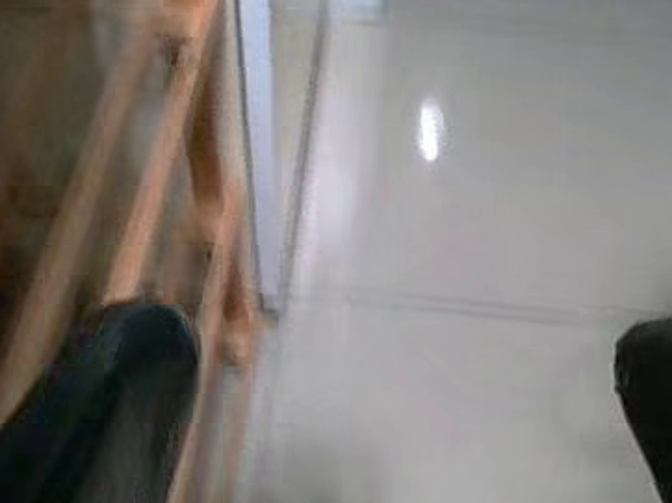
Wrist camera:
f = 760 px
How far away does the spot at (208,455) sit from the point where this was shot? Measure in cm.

76.6 cm.

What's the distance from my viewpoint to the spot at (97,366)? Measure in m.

0.078 m.

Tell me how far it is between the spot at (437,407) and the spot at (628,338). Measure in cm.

73.8 cm.

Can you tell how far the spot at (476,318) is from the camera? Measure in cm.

87.7 cm.

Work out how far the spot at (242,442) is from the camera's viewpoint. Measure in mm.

794 mm.

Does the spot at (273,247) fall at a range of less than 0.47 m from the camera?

No.

